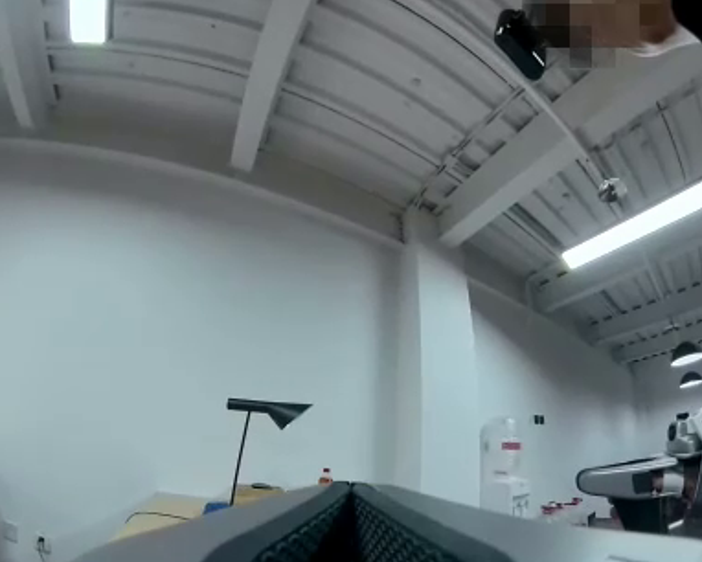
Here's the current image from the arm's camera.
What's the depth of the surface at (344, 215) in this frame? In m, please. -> 2.07
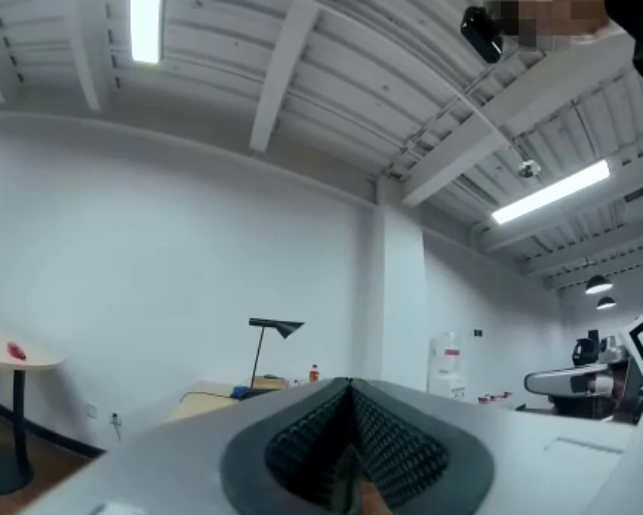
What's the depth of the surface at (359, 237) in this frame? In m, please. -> 2.21
